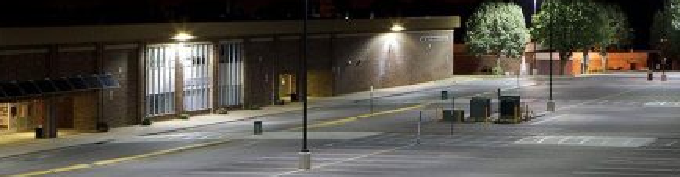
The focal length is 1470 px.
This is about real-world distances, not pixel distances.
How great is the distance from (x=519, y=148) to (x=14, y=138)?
70.6ft

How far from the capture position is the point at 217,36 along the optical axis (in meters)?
76.7

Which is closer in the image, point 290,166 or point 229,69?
point 290,166

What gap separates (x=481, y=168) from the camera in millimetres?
45158

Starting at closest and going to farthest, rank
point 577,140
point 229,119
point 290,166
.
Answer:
point 290,166 → point 577,140 → point 229,119

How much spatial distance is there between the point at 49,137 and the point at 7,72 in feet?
11.6

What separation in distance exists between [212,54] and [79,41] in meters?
13.5

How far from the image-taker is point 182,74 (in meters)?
73.0

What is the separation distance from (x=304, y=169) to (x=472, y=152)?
867 centimetres

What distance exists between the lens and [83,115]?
213 feet

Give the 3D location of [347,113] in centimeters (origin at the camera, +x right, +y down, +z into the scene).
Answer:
(37, 127, 7462)

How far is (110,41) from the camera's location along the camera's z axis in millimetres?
66384

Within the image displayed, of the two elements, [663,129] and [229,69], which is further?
[229,69]

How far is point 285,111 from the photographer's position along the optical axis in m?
77.4

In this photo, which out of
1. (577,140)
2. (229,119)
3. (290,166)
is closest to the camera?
(290,166)

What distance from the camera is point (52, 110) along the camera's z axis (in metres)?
60.9

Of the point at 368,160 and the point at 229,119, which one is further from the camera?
the point at 229,119

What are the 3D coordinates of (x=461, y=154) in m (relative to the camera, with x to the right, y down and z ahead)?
(4.19, 2.27, 50.36)

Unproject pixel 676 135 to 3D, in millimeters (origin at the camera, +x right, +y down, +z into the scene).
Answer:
(13573, 1905, 58606)

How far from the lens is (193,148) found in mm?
54231

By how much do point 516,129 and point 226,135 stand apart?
12398 mm

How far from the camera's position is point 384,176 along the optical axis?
4276 centimetres

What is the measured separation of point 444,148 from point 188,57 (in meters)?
24.2
